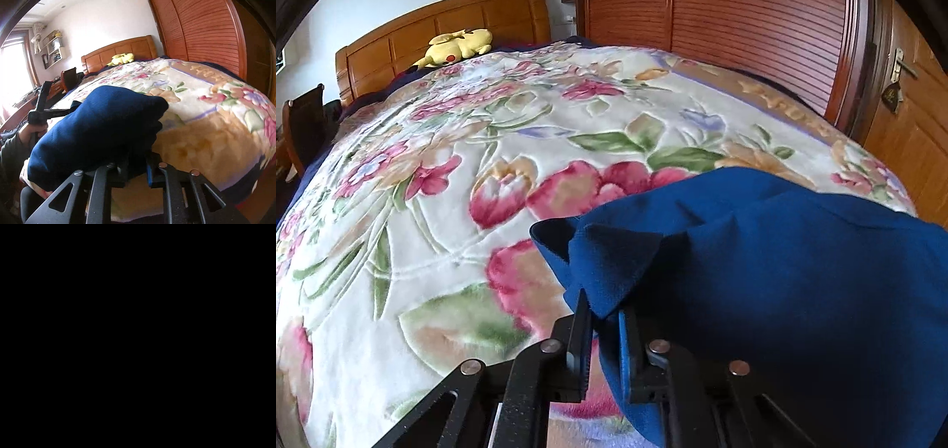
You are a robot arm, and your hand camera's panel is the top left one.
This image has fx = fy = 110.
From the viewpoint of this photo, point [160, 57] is 1.426 m away.
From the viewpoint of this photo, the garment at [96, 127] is 0.095 m away.
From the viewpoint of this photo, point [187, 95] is 0.311 m away.
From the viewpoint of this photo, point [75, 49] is 1.571 m away.
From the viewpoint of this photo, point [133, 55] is 1.507 m away.
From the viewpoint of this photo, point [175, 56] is 1.150 m away.
